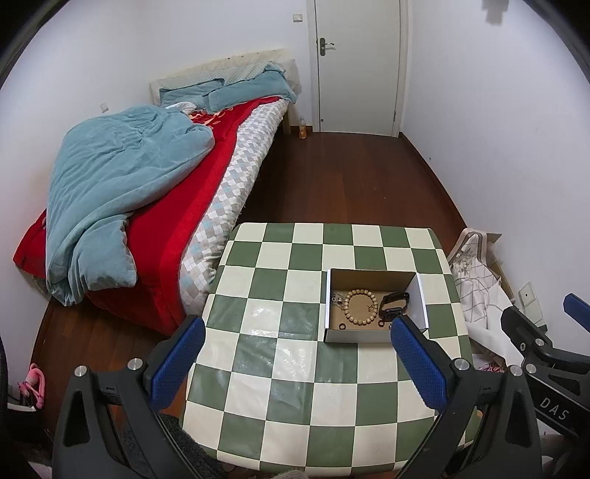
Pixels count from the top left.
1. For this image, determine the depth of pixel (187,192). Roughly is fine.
That's 0.66 metres.
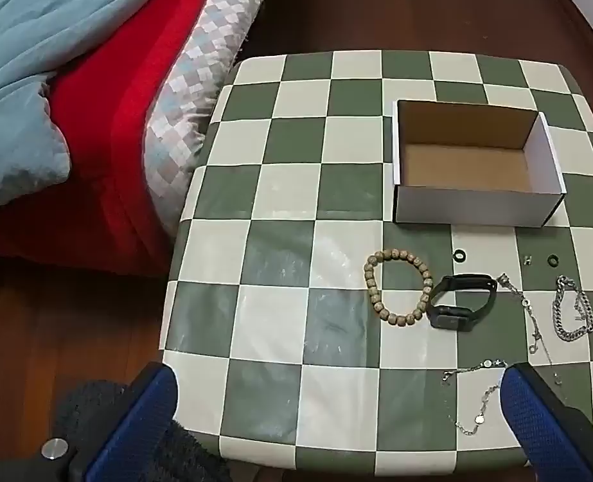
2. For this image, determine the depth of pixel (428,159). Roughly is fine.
That's 0.46 metres.
